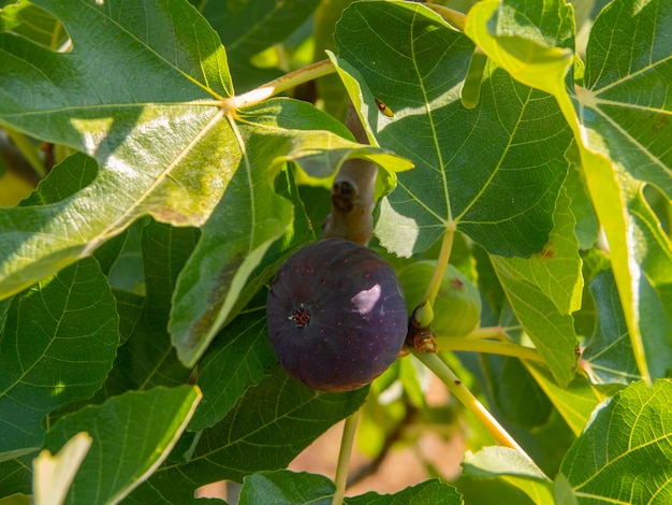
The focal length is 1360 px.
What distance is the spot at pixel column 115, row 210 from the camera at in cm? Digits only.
41.1
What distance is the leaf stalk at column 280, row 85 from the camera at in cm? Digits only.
44.7
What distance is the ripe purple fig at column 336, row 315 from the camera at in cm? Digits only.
43.1
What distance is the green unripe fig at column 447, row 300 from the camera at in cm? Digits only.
48.0
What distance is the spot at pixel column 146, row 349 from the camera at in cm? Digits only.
49.4
